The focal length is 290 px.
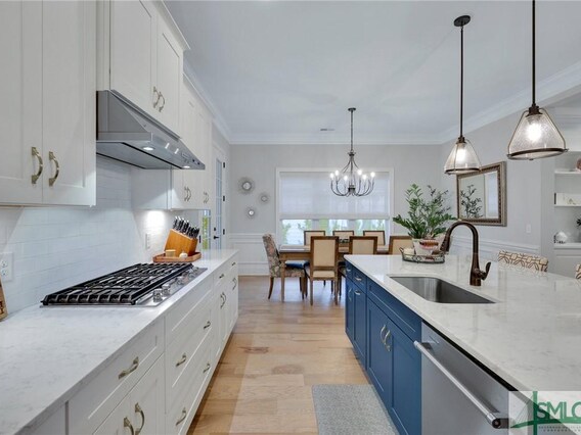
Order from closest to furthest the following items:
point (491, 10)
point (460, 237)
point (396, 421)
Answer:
1. point (396, 421)
2. point (491, 10)
3. point (460, 237)

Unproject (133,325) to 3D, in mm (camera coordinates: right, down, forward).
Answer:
(-595, 409, 1105)

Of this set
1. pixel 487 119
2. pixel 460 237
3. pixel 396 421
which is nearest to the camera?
pixel 396 421

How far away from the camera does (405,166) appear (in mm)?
6197

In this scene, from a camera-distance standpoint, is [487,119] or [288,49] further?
[487,119]

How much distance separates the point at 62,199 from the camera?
3.53 ft

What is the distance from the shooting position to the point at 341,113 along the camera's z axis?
4735mm

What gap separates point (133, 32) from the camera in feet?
4.94

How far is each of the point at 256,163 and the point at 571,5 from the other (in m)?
4.78

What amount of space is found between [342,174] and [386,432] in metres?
4.66

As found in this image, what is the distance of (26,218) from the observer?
131 centimetres

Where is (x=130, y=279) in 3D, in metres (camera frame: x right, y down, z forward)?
(-0.92, 0.35, 1.67)

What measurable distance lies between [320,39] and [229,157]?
3613 mm

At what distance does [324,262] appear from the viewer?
4.31m

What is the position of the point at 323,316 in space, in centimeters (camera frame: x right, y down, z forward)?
(43, 128, 381)

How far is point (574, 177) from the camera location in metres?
4.02

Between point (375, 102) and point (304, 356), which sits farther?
point (375, 102)

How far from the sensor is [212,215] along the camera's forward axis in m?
4.60

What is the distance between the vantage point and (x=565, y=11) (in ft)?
7.84

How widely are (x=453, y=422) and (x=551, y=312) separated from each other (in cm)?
63

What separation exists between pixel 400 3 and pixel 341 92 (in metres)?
1.63

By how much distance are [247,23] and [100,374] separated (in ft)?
8.79

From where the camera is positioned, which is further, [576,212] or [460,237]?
[460,237]
